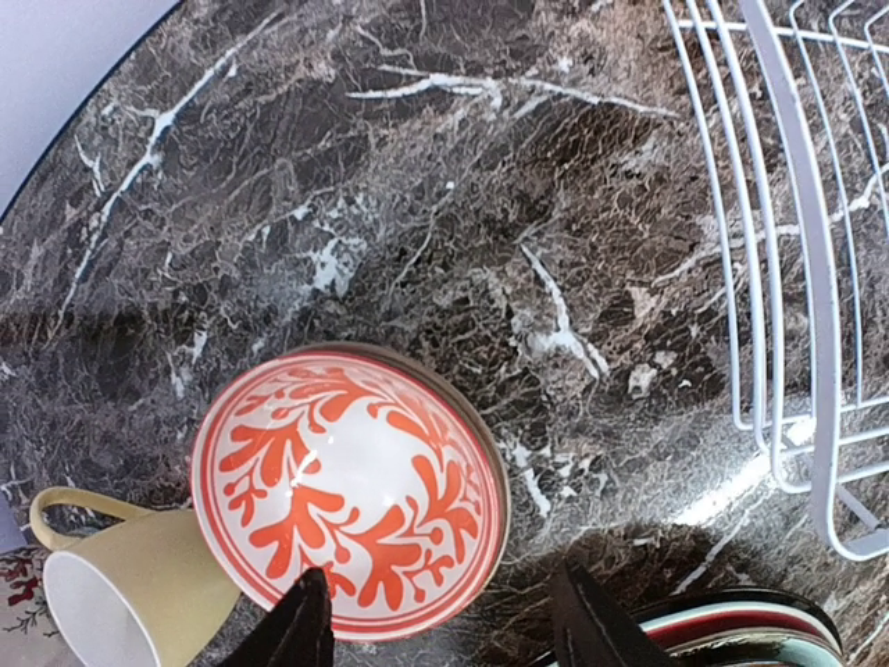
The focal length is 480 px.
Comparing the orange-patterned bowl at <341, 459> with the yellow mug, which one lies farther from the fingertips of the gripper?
the yellow mug
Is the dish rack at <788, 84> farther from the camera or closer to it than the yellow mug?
closer
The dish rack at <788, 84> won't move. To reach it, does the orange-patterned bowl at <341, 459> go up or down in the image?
up
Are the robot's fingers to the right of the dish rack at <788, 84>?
no
